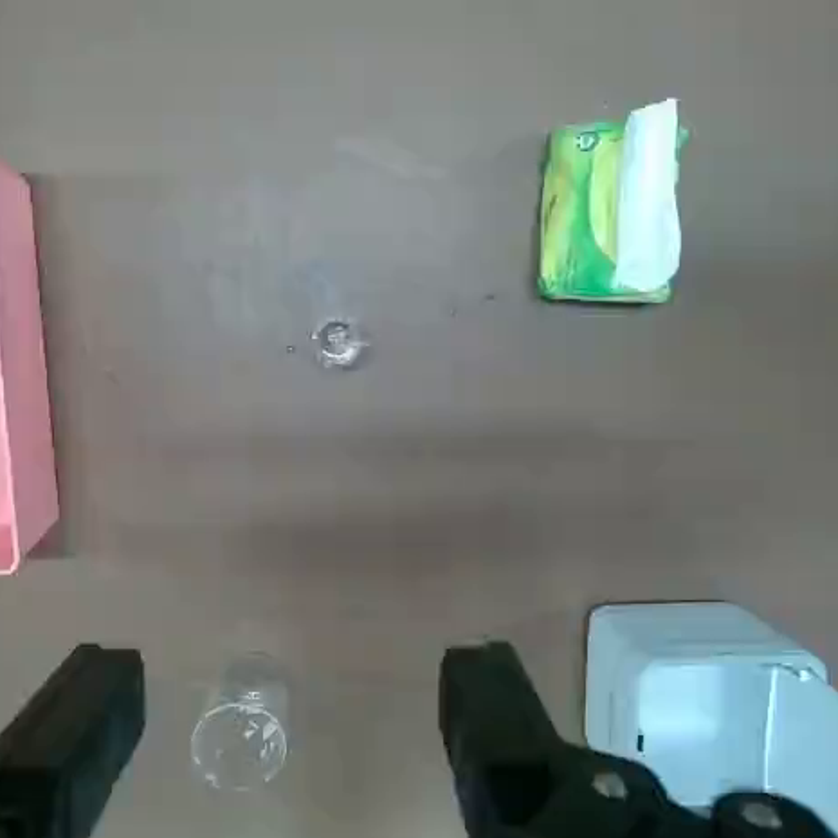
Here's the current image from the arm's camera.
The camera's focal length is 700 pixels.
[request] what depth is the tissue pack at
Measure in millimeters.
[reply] 513 mm
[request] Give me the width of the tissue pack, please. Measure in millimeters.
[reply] 99 mm
